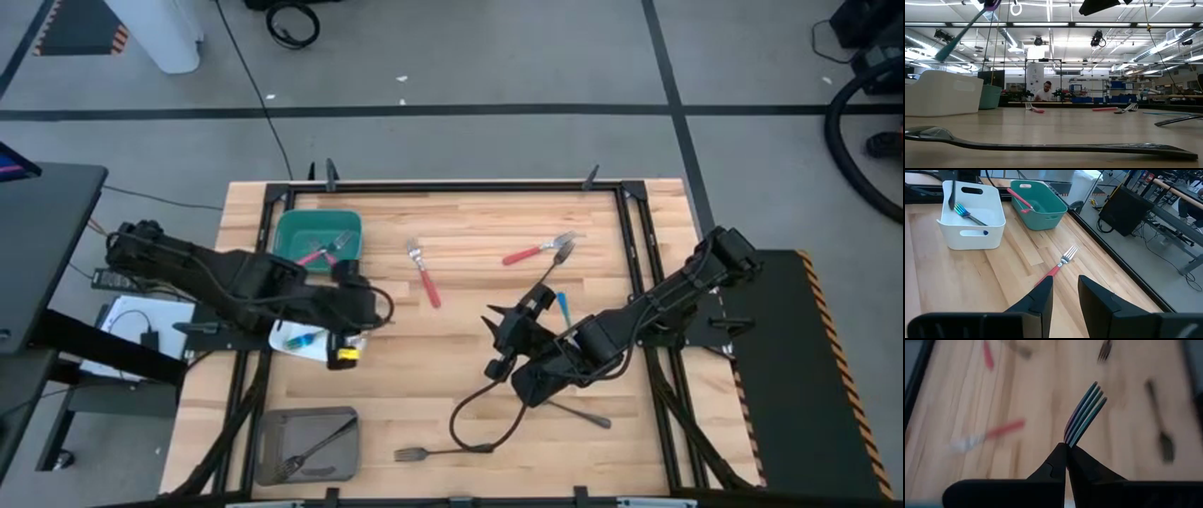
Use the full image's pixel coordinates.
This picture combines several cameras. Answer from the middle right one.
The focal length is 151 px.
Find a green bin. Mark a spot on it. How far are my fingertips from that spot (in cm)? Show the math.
Where the fingertips would meet: at (1067, 280), depth ≈ 10.9 cm
Green bin: at (1038, 204), depth ≈ 61.9 cm
Ahead = object depth - fingertip depth = 61.9 - 10.9 = 51.0 cm
Right of the fingertips ≈ -7.2 cm
Down from the fingertips ≈ -22.3 cm
Distance = √(ahead² + right² + down²) = √(51.0² + (-7.2)² + (-22.3)²) = 56.1 cm
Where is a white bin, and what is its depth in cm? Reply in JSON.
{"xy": [972, 214], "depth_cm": 45.9}
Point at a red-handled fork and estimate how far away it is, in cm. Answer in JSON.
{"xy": [1056, 267], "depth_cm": 41.7}
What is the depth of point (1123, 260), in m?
0.524
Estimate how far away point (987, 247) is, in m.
0.385
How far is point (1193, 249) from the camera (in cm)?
274.6
